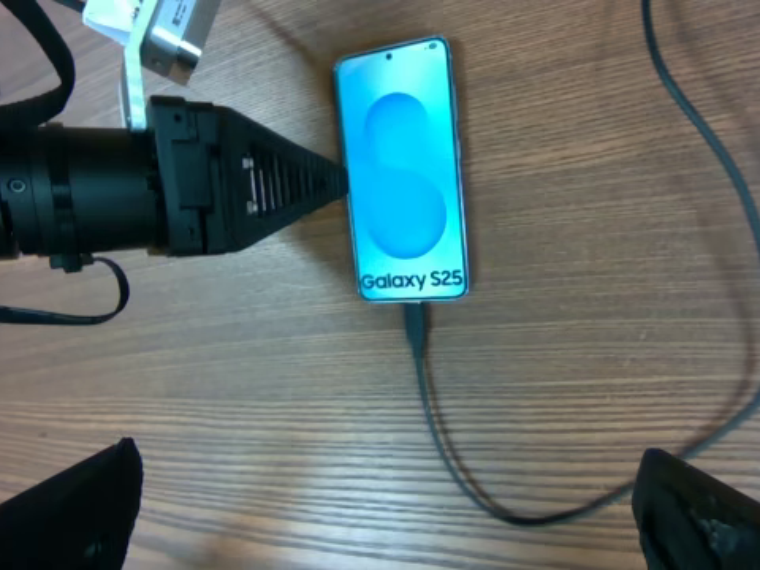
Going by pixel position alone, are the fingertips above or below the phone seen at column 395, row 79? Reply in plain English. The fingertips appear below the phone seen at column 395, row 79 in the picture.
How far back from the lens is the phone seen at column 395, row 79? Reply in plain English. The distance from the camera to the phone comes out to 29.1 centimeters.
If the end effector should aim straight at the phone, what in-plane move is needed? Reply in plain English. Lining the jaws up with the phone requires a translation of 0.3 centimeters right and 5.6 centimeters up.
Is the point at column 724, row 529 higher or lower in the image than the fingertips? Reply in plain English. The point at column 724, row 529 is lower in the image.
